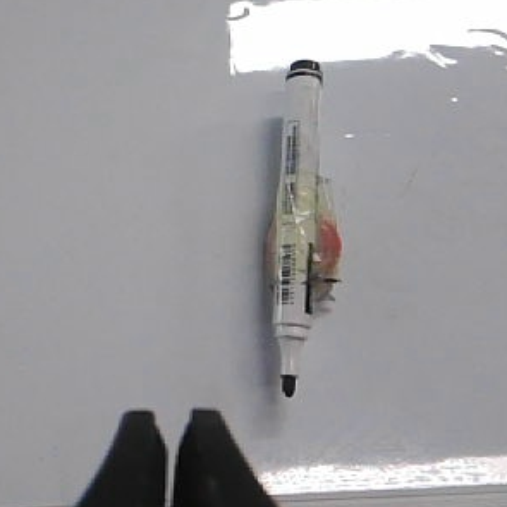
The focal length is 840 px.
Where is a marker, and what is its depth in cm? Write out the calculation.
Position in the image: (298, 186)
Edges: (288, 396), (303, 61)
Size in the image = √((303 − 288)² + (396 − 61)²) = 335 px
Real size ≈ 13.5 cm
Distance = focal length × real size ÷ size in the image = 840 × 13.5 ÷ 335 = 33.9 cm
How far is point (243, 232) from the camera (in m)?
0.353
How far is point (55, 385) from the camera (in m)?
0.331
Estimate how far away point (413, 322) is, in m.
0.340
